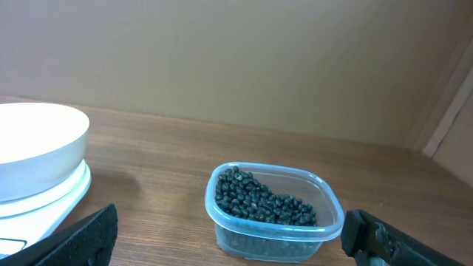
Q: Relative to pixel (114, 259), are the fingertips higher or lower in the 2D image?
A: Higher
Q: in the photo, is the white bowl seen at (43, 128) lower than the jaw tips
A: No
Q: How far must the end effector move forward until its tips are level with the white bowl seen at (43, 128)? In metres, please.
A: ~0.253 m
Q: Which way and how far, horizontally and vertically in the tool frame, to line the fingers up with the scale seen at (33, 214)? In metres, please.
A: Left 0.231 m; down 0.128 m
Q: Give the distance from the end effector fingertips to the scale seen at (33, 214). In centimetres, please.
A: ~29.7 cm
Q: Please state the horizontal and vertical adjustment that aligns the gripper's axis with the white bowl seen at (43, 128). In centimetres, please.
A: Left 28.8 cm; down 7.0 cm
